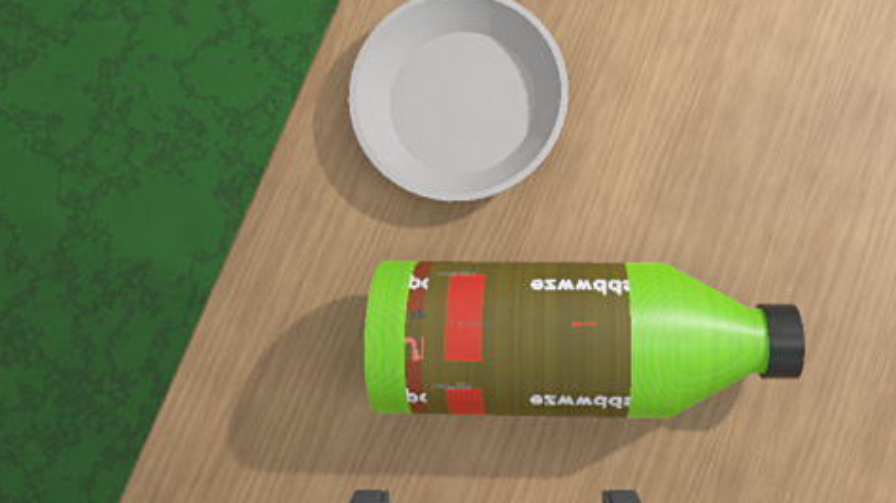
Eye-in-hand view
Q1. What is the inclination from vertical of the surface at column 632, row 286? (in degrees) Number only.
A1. 48

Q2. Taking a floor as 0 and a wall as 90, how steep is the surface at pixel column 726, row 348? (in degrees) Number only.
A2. 30

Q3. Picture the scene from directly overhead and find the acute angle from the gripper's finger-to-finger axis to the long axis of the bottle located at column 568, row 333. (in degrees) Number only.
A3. 1

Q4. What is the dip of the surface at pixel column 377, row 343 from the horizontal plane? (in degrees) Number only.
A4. 5

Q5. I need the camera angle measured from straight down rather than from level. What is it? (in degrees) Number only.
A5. 9

